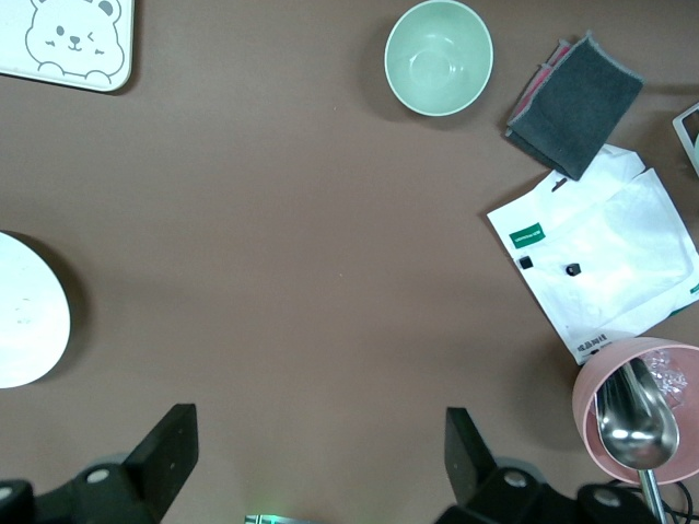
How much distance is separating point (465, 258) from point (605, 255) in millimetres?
188

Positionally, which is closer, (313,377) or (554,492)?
(554,492)

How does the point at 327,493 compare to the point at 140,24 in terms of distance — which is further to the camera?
the point at 327,493

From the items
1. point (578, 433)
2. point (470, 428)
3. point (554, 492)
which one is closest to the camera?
point (554, 492)

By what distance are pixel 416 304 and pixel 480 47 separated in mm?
324

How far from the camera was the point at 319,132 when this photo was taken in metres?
0.532

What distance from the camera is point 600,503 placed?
0.093 meters

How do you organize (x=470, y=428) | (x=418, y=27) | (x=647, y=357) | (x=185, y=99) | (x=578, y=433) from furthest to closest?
(x=578, y=433) → (x=647, y=357) → (x=185, y=99) → (x=418, y=27) → (x=470, y=428)

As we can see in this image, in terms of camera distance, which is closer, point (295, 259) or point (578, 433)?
point (295, 259)

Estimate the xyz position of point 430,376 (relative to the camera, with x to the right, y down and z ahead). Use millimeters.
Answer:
(116, 166, 609)

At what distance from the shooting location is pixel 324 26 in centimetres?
50.4

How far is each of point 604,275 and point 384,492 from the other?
45.8cm

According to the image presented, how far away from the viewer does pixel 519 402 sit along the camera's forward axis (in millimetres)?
618

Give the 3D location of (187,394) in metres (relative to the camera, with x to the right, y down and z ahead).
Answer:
(-0.237, 0.193, 0.616)

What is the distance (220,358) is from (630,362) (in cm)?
55.8

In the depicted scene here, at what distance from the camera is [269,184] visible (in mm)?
547

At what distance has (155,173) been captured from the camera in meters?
0.544

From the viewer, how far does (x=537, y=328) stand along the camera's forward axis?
59.1 centimetres

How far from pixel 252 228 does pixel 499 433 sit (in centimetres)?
47.1

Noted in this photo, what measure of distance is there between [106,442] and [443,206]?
605 mm

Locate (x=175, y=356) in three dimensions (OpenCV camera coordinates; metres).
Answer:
(-0.248, 0.134, 0.603)

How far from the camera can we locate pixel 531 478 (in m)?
0.103

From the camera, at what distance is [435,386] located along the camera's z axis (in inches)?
24.11
